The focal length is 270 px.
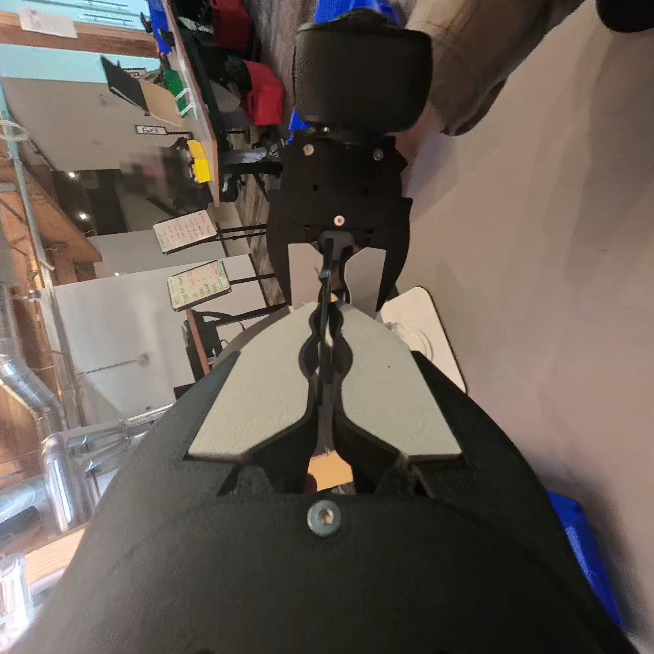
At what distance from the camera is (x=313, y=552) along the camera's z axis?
0.04 metres

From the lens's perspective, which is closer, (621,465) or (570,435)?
(621,465)

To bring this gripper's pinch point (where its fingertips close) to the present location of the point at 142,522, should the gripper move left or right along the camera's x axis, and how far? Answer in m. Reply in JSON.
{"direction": "left", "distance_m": 0.035}

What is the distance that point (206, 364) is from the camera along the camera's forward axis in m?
1.56

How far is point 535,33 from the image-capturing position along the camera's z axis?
171 mm

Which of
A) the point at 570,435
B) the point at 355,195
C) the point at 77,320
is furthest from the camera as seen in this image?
the point at 77,320

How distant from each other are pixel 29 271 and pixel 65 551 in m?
3.00

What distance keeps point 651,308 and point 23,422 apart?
15.350 feet

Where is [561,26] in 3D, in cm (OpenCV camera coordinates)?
(22.5, -28.8, 26.3)

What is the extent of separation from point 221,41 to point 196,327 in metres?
2.83

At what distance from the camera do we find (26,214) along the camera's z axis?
3778 mm

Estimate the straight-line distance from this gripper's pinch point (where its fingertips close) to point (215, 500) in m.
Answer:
0.10

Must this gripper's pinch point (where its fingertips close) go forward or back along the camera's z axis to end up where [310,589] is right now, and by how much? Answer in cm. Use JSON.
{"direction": "back", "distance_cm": 10.2}

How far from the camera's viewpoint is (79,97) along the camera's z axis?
15.941ft

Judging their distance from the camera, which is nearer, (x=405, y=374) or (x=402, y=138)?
(x=405, y=374)

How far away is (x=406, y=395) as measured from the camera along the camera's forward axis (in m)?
0.08

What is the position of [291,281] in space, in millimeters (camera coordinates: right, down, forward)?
(-23, -30, 179)

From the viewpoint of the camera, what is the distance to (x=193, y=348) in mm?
1616

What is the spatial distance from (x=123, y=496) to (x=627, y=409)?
44.6 centimetres

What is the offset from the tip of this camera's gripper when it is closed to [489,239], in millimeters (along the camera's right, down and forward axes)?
(226, -111, 240)

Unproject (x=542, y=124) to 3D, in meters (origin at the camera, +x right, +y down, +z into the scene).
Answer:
(0.234, -0.220, 0.298)

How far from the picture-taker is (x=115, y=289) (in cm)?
419.0

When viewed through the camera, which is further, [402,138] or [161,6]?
[161,6]

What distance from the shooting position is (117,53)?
10.286 feet

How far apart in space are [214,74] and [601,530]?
3.55m

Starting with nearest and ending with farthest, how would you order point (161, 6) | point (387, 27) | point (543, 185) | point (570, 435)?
point (387, 27) < point (543, 185) < point (570, 435) < point (161, 6)

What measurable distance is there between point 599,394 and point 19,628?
3.08 metres
